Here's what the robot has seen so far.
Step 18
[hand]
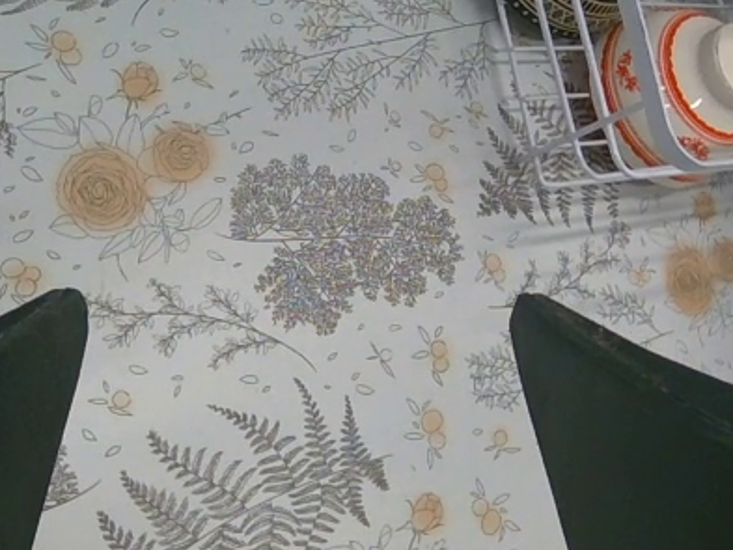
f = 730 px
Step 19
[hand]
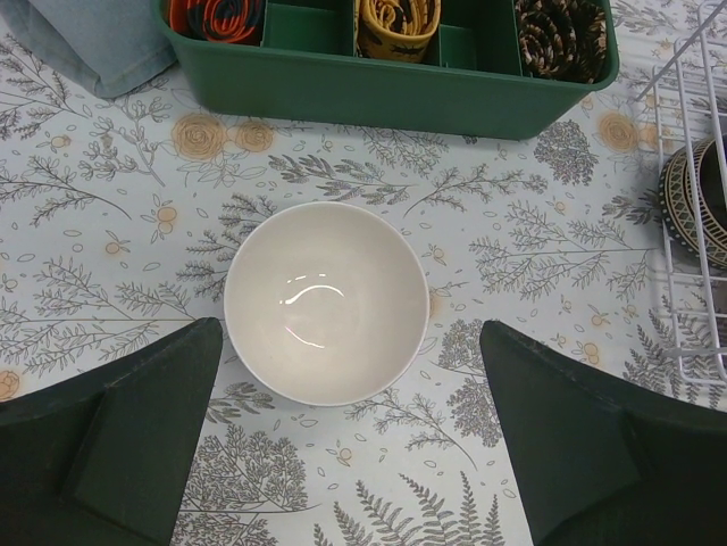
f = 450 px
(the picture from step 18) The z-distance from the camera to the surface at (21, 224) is 11.8 in.
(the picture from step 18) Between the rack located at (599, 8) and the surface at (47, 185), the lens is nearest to the surface at (47, 185).
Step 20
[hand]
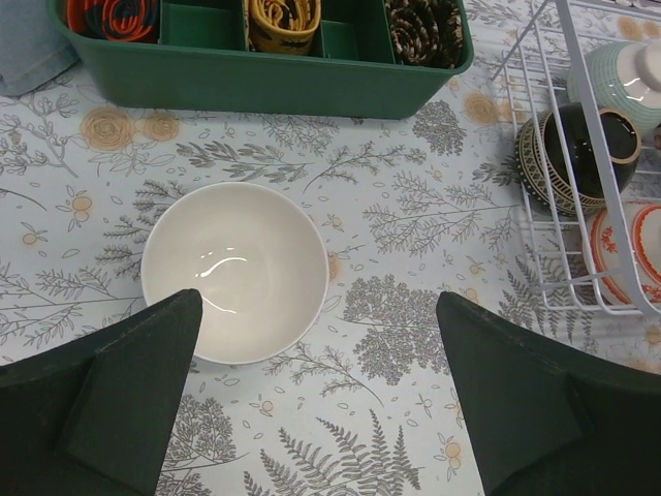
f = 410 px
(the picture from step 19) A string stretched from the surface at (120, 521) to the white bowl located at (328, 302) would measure 9.1 in.
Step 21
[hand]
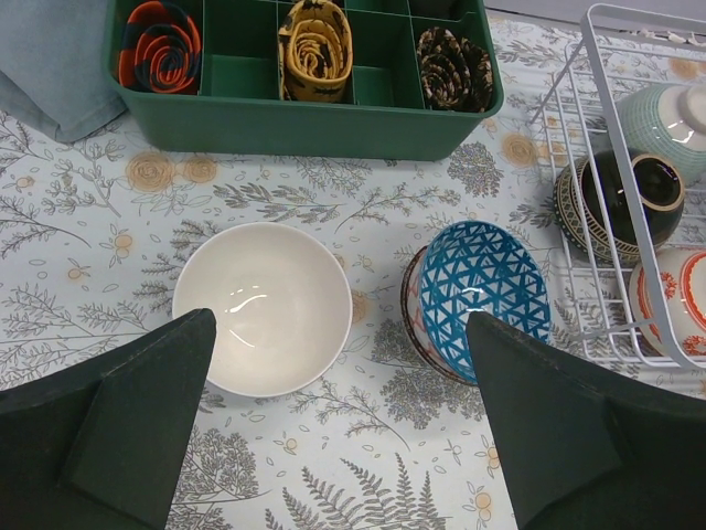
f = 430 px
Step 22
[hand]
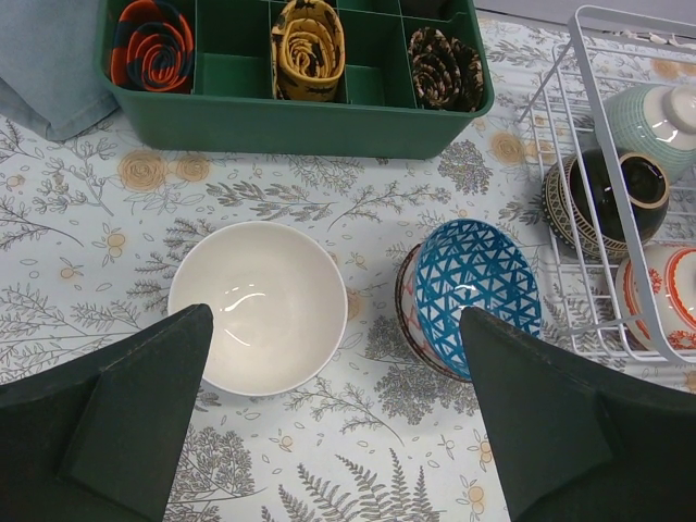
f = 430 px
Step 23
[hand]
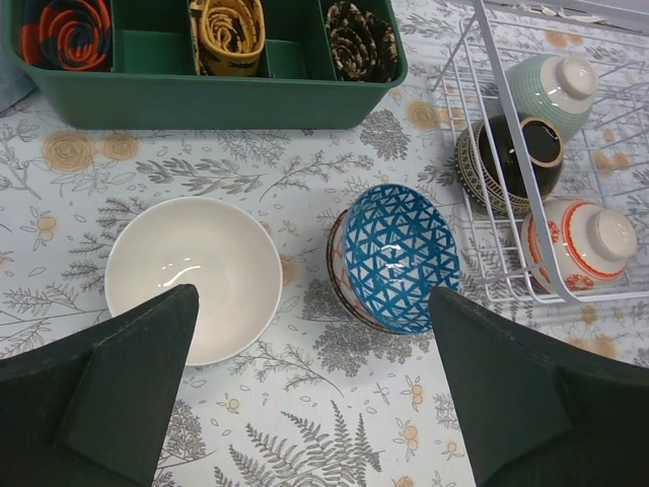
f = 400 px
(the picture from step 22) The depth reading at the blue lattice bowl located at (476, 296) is 13.8 in.
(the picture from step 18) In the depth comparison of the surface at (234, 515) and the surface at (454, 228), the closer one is the surface at (234, 515).
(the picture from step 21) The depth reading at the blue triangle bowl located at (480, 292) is 13.9 in.
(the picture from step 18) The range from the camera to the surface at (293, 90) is 14.5 in.
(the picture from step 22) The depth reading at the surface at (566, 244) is 15.6 in.
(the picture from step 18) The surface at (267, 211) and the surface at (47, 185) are 4.0 in apart.
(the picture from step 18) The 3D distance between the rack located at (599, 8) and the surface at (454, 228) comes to 5.9 in.
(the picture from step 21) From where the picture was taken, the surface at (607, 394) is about 3.0 in away.
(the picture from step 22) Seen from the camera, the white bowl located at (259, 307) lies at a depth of 13.2 in.
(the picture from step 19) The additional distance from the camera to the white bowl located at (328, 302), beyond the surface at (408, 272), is 1.7 in.
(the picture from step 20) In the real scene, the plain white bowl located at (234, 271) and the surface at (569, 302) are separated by 12.6 in, point to point.
